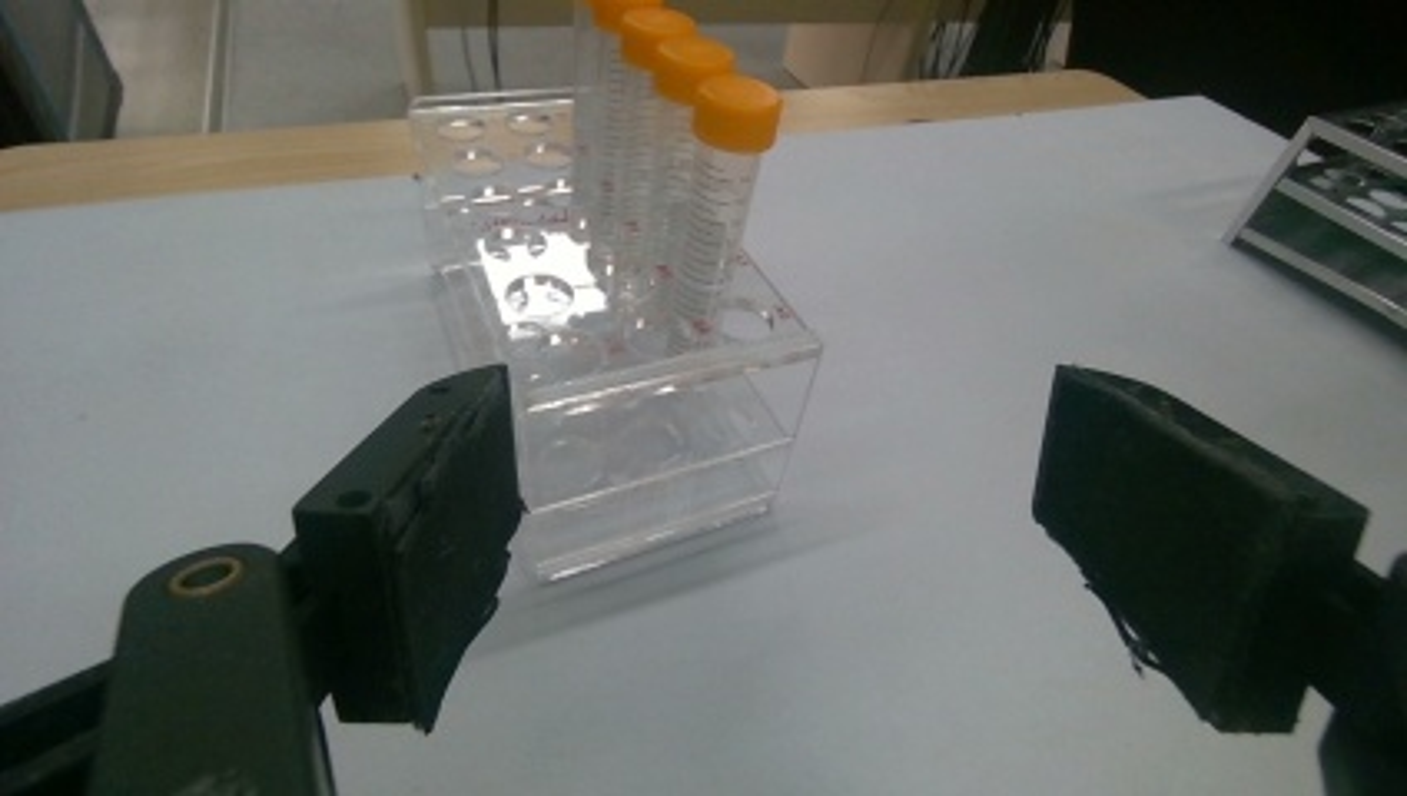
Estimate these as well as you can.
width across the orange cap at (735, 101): 2 cm
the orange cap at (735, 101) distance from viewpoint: 17 cm
